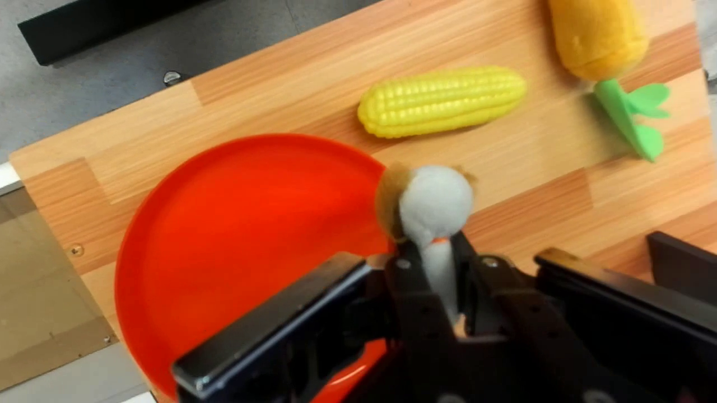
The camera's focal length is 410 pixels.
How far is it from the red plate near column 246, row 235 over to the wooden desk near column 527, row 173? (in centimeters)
17.6 cm
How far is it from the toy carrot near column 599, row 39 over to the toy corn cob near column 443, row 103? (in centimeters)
9.1 cm
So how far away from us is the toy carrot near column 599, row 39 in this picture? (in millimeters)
221 mm
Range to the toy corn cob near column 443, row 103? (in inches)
8.7 in
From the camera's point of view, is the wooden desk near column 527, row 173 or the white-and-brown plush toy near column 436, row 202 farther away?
the wooden desk
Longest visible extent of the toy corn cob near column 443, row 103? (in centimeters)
9.6 cm
